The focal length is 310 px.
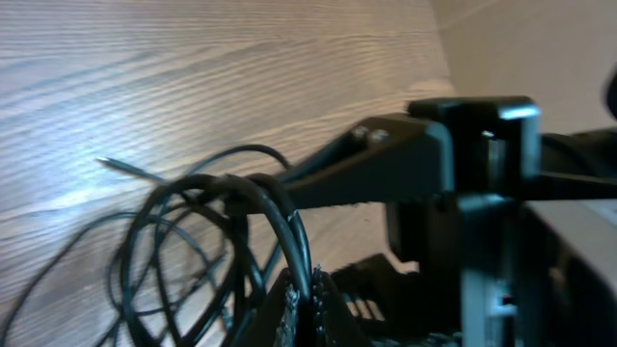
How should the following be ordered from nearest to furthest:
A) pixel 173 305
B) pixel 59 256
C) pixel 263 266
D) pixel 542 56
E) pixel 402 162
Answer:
pixel 402 162 → pixel 59 256 → pixel 173 305 → pixel 263 266 → pixel 542 56

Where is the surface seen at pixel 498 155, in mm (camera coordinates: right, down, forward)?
(59, -6, 96)

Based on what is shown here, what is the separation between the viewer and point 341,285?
0.149 meters

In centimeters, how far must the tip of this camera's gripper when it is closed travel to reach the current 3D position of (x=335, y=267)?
40.1

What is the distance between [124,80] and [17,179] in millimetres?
129

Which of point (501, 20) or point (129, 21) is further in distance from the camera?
point (501, 20)

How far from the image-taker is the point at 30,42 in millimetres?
273

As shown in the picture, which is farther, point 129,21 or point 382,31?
point 382,31

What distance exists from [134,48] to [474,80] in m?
0.803

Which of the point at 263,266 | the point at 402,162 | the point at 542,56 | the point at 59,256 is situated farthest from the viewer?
the point at 542,56

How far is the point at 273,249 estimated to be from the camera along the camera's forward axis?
37.4 centimetres

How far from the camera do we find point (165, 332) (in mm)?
310

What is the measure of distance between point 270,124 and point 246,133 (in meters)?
0.042

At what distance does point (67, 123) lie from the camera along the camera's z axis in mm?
283

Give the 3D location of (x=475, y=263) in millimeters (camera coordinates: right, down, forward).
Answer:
(54, 29, 101)

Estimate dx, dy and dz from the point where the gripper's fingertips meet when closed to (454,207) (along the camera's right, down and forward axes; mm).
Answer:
(47, -23, 3)

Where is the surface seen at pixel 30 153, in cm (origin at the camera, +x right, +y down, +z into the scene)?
(-23.7, -1.7, 26.3)

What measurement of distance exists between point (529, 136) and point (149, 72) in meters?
0.354

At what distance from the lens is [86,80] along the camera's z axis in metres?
0.296

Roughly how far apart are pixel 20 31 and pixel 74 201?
0.505 feet

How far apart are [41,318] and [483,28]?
964mm

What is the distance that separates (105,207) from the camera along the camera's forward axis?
294 millimetres

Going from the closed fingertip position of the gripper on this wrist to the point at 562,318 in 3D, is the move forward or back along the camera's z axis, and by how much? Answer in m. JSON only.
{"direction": "back", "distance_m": 0.038}

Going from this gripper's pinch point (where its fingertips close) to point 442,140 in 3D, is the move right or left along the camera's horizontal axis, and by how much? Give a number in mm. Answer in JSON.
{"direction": "right", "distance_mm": 40}

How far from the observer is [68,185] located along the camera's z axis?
277 millimetres

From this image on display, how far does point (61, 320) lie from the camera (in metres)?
0.263

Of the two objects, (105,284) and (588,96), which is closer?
(105,284)
